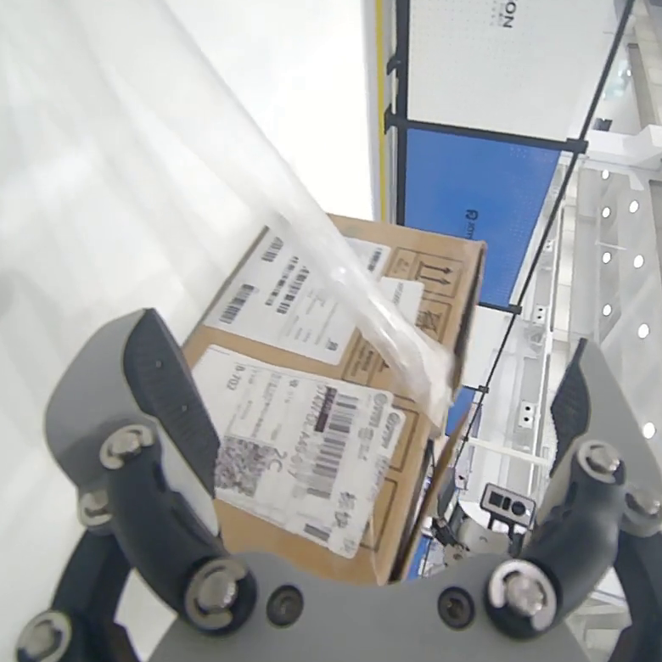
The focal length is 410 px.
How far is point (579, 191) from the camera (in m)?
7.030
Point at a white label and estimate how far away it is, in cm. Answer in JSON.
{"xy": [309, 446], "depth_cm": 19.9}
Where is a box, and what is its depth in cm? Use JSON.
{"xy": [429, 272], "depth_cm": 27.3}
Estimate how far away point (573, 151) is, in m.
2.223
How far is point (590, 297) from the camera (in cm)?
663.1
